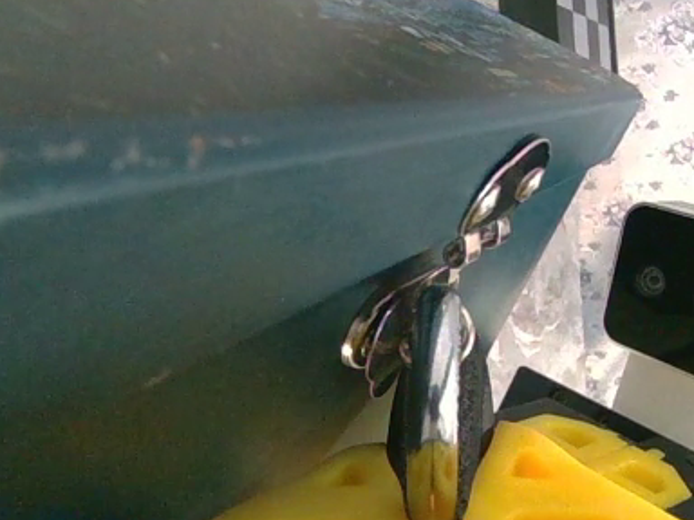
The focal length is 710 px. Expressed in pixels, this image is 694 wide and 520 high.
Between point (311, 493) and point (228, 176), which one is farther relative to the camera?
point (311, 493)

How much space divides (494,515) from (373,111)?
4.2 cm

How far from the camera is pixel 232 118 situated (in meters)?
0.057

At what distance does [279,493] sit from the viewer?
78 millimetres

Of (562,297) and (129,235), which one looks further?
(562,297)

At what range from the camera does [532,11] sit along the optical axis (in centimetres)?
45.9

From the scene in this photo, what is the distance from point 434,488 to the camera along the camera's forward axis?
2.77 inches

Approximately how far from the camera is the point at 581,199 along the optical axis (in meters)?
0.716

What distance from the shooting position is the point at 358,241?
78 millimetres

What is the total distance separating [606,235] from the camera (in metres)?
0.710

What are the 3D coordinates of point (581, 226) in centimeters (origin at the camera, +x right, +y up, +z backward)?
(24.5, 3.5, -72.2)

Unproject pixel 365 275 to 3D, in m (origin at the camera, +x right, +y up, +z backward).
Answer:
(0.002, -0.002, -0.086)

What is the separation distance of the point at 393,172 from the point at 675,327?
0.460ft

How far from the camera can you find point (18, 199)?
1.70 inches

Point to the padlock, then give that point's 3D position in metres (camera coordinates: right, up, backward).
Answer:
(436, 410), at (0.009, -0.016, -0.074)

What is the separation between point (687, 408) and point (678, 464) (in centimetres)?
3.1
